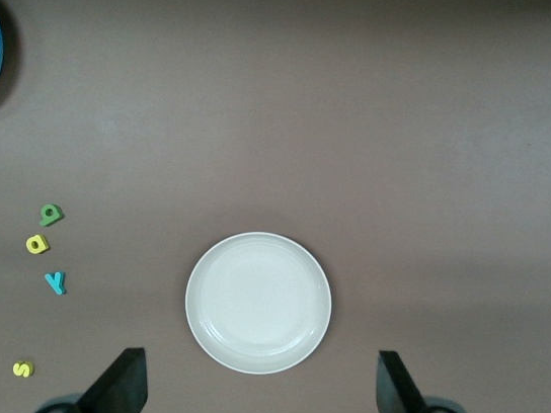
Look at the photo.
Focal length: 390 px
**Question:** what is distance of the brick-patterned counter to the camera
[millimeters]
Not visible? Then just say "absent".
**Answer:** absent

